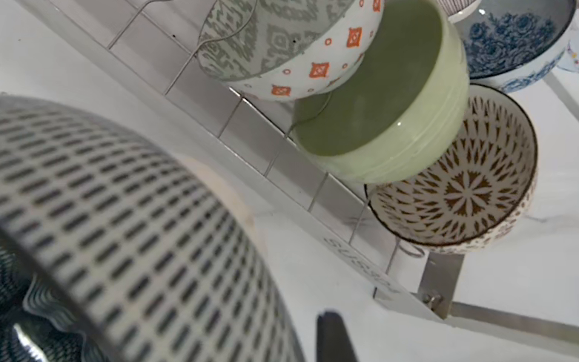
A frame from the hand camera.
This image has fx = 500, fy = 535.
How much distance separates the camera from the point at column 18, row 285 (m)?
0.132 meters
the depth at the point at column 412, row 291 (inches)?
14.9 inches
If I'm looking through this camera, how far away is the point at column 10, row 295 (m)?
0.132 meters
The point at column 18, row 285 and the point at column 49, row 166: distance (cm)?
8.3 centimeters
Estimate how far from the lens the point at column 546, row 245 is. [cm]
54.3 centimeters
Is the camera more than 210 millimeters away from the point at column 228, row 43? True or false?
true
